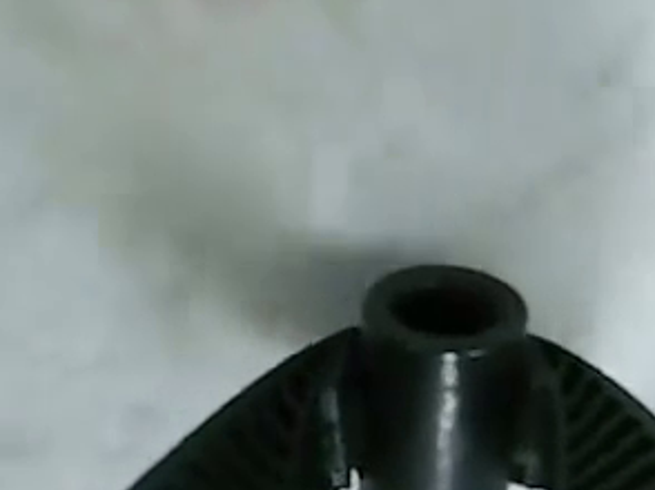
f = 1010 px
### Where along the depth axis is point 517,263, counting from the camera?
4.7 in

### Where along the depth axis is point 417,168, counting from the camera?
4.5 in

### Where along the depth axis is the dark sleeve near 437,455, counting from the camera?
4.6 in

